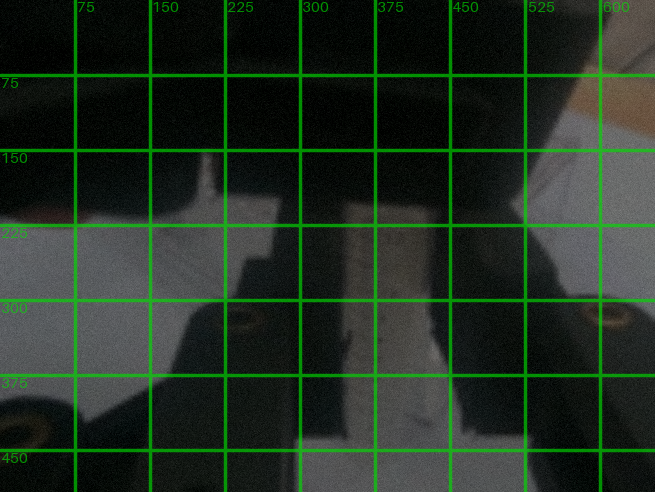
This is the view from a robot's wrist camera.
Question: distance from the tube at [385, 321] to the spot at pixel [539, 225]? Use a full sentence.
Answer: The tube at [385, 321] and the spot at pixel [539, 225] sit about 18.0 centimeters from each other.

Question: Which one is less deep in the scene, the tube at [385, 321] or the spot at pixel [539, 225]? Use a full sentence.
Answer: Between the tube at [385, 321] and the spot at pixel [539, 225], the lens is nearest to the tube at [385, 321].

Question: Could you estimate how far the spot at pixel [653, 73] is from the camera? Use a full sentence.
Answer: In camera coordinates, the spot at pixel [653, 73] has a depth of 176.0 centimeters.

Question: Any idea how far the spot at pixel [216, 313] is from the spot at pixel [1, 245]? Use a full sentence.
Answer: The actual distance between the spot at pixel [216, 313] and the spot at pixel [1, 245] is close to 23.5 centimeters.

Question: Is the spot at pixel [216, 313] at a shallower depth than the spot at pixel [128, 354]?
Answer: Yes

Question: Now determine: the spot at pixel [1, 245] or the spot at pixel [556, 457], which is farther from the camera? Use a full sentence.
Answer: Comparing the spot at pixel [556, 457] and the spot at pixel [1, 245], the more distant object is the spot at pixel [1, 245].

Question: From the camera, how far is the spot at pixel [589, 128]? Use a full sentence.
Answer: From where the picture was taken, the spot at pixel [589, 128] is about 32.7 centimeters away.

